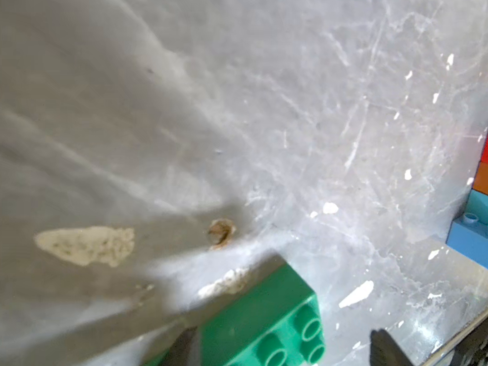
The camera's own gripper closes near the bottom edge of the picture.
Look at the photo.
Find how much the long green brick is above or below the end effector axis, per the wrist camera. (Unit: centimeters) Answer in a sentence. The up/down offset of the long green brick from the tool axis, in the gripper's own frame, is 1.0 cm down.
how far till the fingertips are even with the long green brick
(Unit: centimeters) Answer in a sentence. For the fingertips to be even with the long green brick, the arm must advance 0.6 cm.
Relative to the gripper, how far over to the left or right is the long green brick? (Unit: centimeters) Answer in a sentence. The lateral offset of the long green brick from the gripper fingertips is 0.8 cm to the left.
